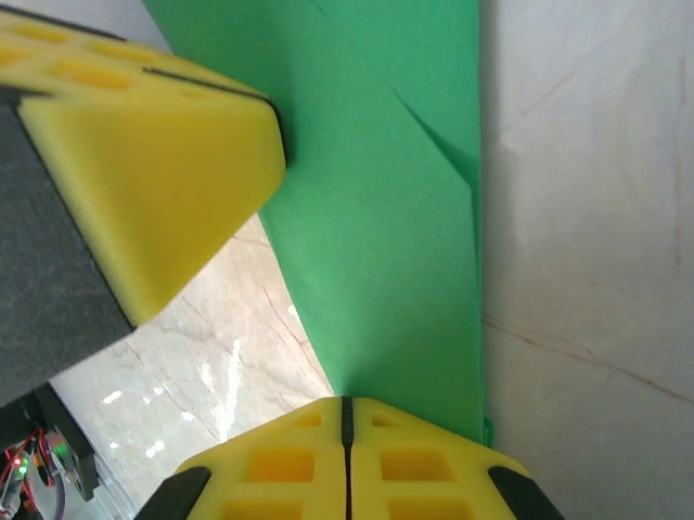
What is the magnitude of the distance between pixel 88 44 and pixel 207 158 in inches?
1.40

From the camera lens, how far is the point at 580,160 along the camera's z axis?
0.052 m

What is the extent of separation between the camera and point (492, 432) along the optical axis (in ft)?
0.242

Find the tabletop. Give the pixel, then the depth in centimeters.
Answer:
(595,217), 5.3 centimeters

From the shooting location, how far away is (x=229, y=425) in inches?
5.57

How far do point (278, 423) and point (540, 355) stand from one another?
0.046 metres

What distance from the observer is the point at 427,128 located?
0.062 metres

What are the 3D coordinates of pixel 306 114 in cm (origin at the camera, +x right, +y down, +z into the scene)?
(-0.6, -2.6, 7.5)

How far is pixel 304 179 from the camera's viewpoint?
0.262 ft

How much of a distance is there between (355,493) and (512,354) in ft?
0.103

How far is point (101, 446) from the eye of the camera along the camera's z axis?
0.282 metres

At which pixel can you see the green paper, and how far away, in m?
[390,217], 0.070 m

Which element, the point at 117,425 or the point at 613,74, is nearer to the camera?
the point at 613,74

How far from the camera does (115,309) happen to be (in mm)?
63

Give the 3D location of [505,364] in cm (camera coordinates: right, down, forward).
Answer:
(2.6, 1.6, 6.8)

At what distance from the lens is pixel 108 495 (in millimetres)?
318

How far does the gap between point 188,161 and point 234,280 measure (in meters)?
0.053

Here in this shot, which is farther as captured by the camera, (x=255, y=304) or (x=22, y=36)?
(x=255, y=304)

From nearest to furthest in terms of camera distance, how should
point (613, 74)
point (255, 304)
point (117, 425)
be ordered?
point (613, 74), point (255, 304), point (117, 425)
